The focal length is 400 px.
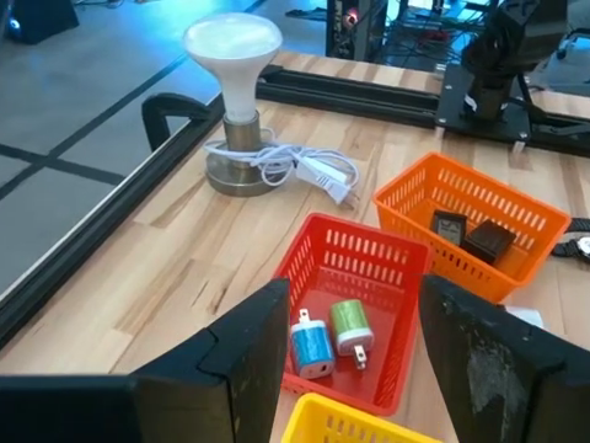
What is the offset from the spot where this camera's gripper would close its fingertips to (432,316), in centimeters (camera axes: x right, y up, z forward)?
(1.6, -0.3, -1.3)

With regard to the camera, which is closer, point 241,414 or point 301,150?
point 241,414

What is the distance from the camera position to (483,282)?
0.33m

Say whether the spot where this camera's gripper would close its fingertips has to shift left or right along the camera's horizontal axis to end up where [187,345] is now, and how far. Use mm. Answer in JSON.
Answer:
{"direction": "left", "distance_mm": 36}

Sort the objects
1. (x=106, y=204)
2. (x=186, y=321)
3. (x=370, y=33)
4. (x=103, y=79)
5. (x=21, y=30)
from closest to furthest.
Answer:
(x=186, y=321) < (x=106, y=204) < (x=370, y=33) < (x=103, y=79) < (x=21, y=30)

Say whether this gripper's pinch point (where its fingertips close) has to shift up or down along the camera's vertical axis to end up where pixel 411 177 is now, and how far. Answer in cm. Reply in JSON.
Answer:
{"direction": "up", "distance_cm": 6.6}

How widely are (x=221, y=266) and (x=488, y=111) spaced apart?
398mm

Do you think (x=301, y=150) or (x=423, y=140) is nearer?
(x=301, y=150)

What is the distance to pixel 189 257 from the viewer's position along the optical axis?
403 millimetres

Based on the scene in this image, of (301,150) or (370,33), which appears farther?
(370,33)

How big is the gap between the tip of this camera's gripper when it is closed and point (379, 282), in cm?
26.9

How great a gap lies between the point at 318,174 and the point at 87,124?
207.3 cm

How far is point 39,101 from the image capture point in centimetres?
233.2

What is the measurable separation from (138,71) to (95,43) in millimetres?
620

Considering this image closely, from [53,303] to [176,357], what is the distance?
0.37m

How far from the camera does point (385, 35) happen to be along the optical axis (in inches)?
96.37

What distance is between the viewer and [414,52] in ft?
8.04

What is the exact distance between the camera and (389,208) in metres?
0.36

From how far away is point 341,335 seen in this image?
30.3 centimetres

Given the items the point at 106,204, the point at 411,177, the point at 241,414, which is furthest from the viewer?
the point at 106,204

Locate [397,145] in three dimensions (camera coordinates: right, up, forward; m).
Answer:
(0.139, 0.102, 0.531)

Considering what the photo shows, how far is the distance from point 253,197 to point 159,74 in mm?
2413

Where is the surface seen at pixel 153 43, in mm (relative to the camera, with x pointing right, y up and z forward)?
(-1008, 1268, 2914)

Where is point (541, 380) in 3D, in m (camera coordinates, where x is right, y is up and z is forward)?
(0.036, -0.023, 0.056)

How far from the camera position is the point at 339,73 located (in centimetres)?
68.2

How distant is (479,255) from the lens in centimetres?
36.7

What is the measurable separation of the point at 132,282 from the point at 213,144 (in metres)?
0.19
